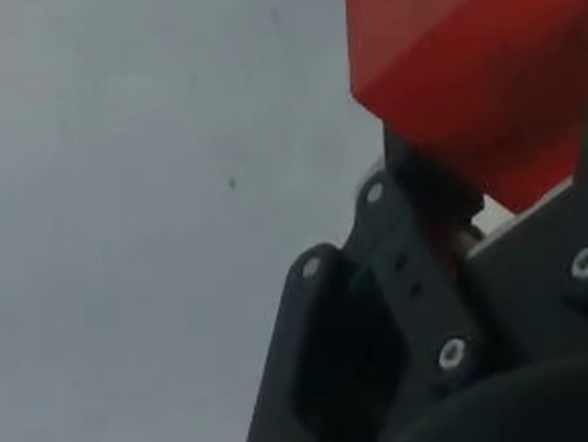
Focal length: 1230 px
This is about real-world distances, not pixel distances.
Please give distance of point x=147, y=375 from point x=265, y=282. 69 mm
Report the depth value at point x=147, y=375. 489 mm
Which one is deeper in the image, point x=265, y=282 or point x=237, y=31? Point x=265, y=282
